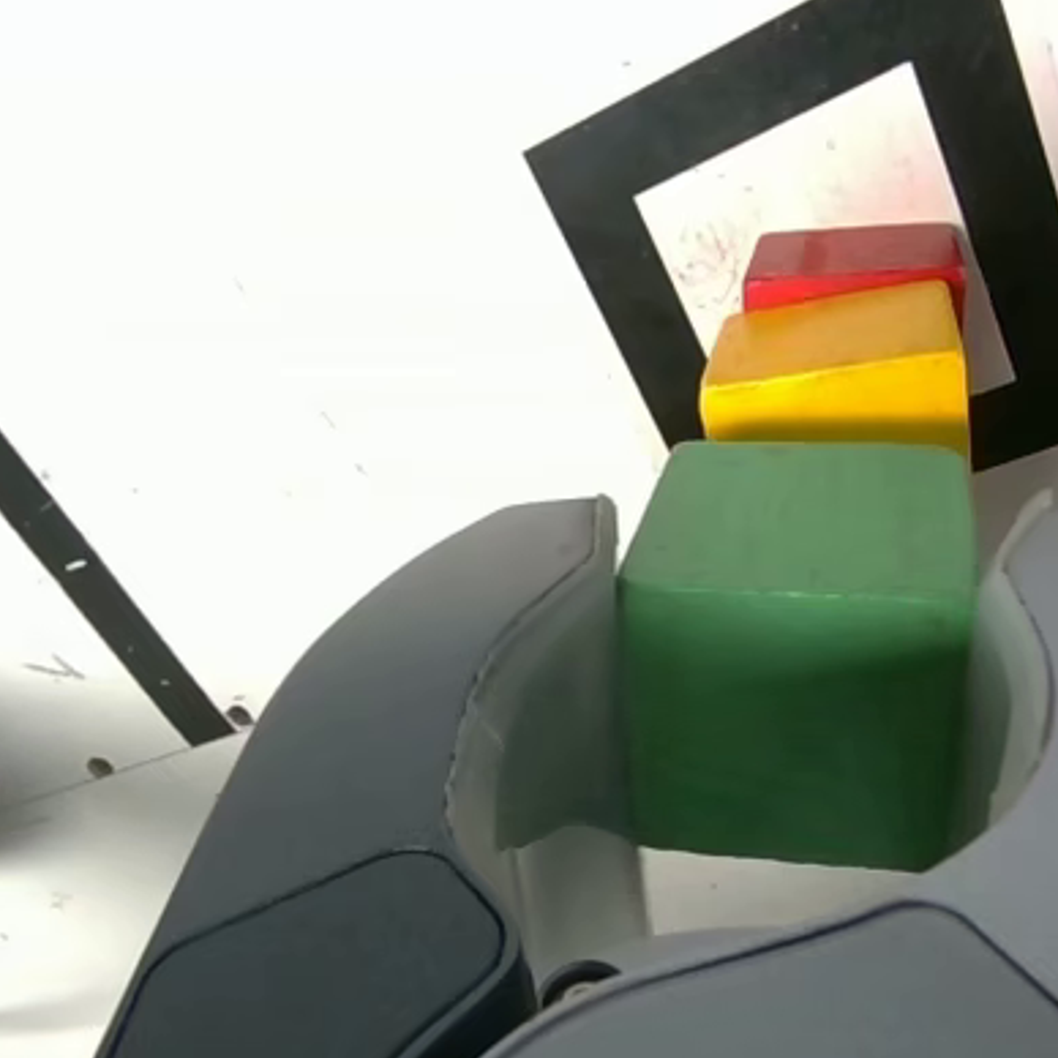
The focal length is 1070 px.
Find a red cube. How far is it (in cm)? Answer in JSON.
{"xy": [854, 257], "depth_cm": 20.1}
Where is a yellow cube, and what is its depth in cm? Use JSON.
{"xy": [841, 374], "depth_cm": 15.7}
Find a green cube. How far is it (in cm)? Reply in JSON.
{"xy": [797, 653], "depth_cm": 11.5}
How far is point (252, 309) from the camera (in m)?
0.260
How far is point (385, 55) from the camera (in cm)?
22.4
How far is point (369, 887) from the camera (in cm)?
7.4
